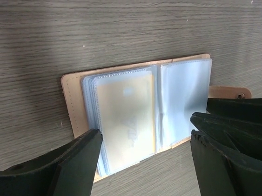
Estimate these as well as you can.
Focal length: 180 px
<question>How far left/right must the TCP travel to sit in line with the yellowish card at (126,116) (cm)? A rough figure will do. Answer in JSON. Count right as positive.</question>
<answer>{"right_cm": -2}</answer>
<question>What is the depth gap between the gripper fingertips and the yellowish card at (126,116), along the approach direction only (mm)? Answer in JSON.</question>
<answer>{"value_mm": 22}</answer>
